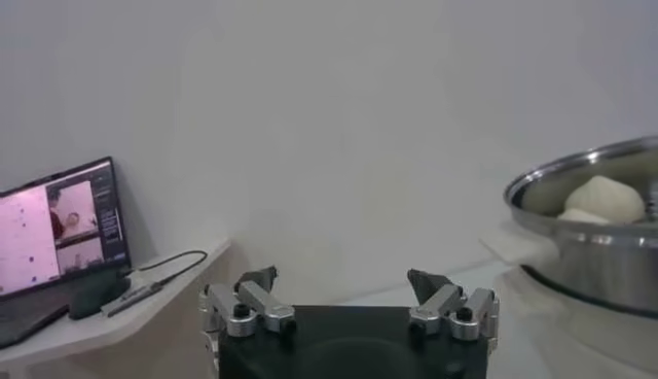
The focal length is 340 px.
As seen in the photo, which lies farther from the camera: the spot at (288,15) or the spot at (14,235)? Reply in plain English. Between the spot at (288,15) and the spot at (14,235), the object deeper in the scene is the spot at (14,235).
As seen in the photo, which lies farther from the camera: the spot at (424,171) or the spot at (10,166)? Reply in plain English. Between the spot at (424,171) and the spot at (10,166), the object deeper in the scene is the spot at (10,166).
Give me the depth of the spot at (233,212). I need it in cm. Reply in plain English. Seen from the camera, the spot at (233,212) lies at a depth of 75.2 centimetres.
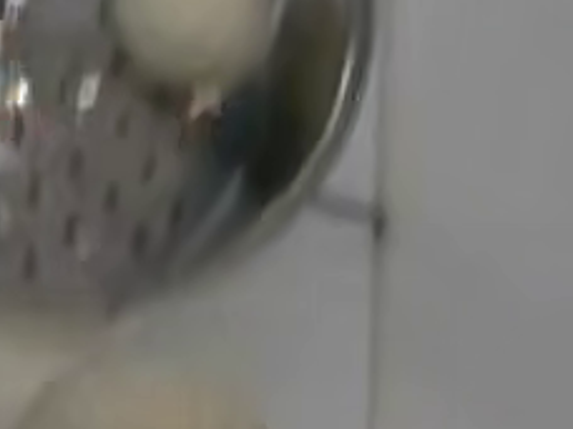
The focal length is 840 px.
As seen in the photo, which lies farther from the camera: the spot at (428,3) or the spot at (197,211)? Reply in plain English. Between the spot at (428,3) and the spot at (197,211), the object deeper in the scene is the spot at (428,3).
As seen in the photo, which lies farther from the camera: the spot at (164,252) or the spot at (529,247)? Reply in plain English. Between the spot at (164,252) and the spot at (529,247), the object deeper in the scene is the spot at (529,247).
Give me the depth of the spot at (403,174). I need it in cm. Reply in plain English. Seen from the camera, the spot at (403,174) lies at a depth of 64.0 centimetres.
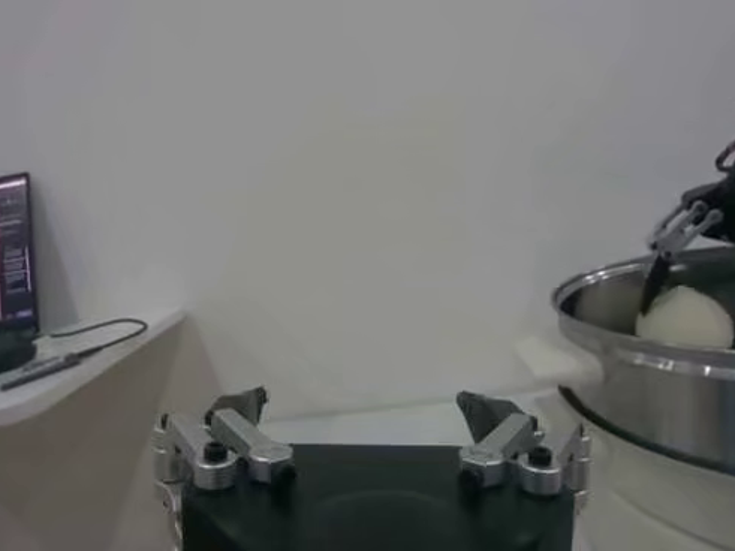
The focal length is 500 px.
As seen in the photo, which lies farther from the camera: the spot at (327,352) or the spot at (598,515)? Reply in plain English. Between the spot at (327,352) and the spot at (598,515), the object deeper in the scene is the spot at (327,352).
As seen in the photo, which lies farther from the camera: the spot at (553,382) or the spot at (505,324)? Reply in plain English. Between the spot at (553,382) and the spot at (505,324), the object deeper in the scene is the spot at (505,324).
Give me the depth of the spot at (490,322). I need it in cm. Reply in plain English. Seen from the camera, the spot at (490,322) lies at a depth of 73.6 centimetres.
